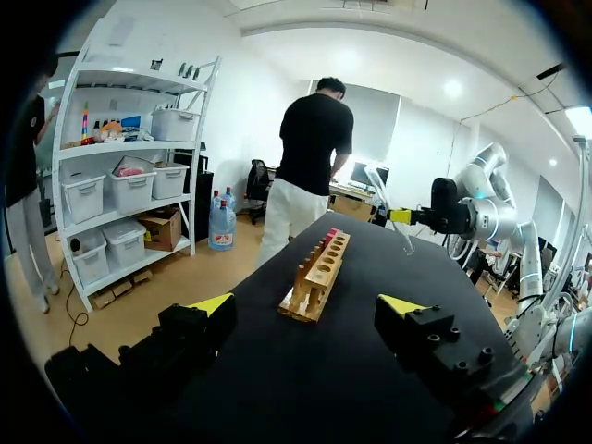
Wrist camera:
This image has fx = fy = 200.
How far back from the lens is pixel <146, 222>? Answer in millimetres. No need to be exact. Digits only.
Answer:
1095
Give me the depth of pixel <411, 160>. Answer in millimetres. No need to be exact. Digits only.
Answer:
2533
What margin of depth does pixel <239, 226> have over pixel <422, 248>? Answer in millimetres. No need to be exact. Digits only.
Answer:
1666
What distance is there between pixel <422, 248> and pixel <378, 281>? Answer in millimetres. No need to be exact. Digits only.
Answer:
476
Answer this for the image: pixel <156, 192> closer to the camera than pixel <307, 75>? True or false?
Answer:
True.
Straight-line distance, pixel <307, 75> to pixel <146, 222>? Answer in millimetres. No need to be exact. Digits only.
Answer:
3124
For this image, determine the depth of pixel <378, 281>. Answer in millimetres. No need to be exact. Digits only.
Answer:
460
